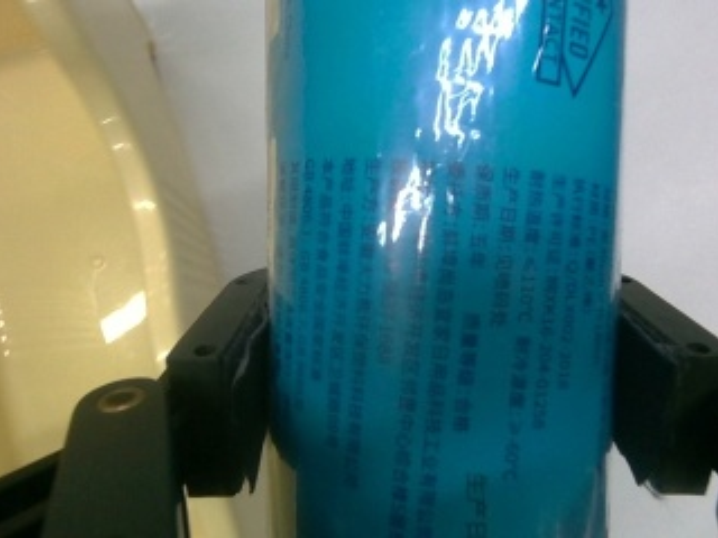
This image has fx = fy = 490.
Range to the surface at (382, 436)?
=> Around 6.5 centimeters.
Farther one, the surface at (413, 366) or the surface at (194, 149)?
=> The surface at (194, 149).
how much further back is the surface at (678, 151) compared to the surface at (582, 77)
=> Around 27.3 centimeters.
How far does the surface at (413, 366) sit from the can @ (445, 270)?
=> Around 1.3 centimeters.
